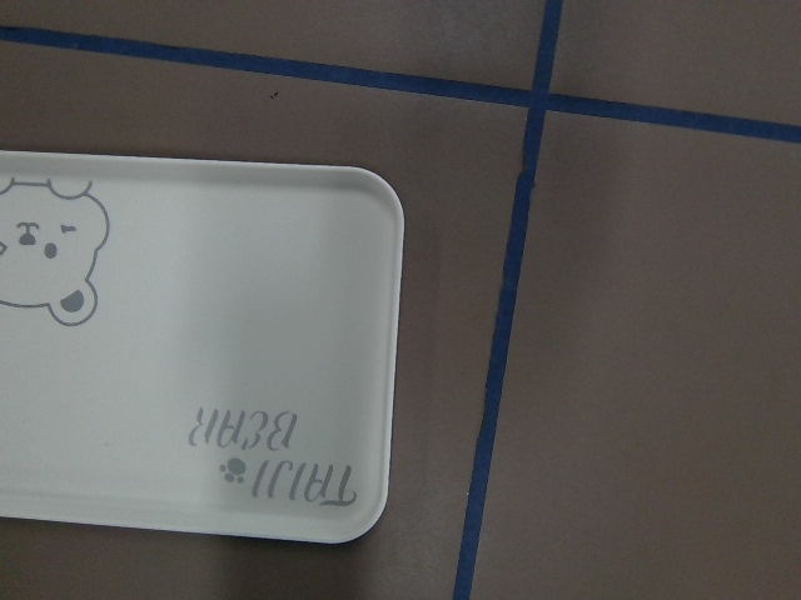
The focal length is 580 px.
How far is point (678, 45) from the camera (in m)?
0.343
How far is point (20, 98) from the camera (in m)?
0.360
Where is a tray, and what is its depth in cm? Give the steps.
Pixel: (198, 309)
Edges: (186, 530), (203, 162)
Size in pixels = √((203 − 186)² + (530 − 162)²) = 368 px
True size ≈ 22.3 cm
Depth = focal length × true size / size in pixels = 580 × 22.3 / 368 = 35.1 cm
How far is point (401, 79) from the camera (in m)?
0.350
